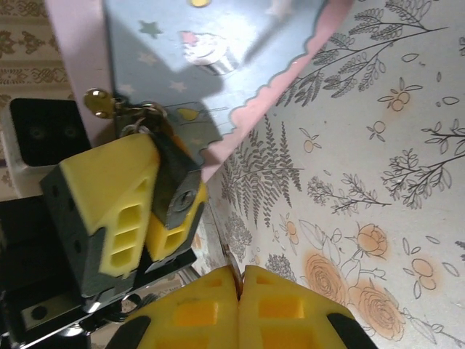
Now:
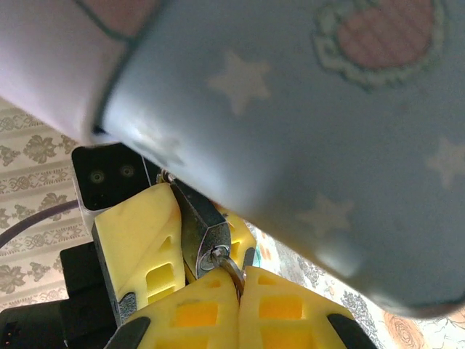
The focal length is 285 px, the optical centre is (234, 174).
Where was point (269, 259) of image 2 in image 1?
[199, 245]
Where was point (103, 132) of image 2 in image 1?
moved
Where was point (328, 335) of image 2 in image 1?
on the gripper
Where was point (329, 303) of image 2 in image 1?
on the gripper
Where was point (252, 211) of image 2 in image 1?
moved
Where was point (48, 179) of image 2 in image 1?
out of view
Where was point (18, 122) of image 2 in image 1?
out of view
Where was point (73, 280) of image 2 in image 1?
moved
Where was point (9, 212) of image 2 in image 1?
out of view
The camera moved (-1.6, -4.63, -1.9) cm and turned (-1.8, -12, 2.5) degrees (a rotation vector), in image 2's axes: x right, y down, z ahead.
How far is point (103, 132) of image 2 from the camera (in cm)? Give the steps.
Match in image 1: it moved, so can't triangulate
Depth by eye ≈ 5.2 cm
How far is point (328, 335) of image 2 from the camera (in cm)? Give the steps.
Match in image 1: it moves with the camera, so can't triangulate
Depth by eye ≈ 5.5 cm
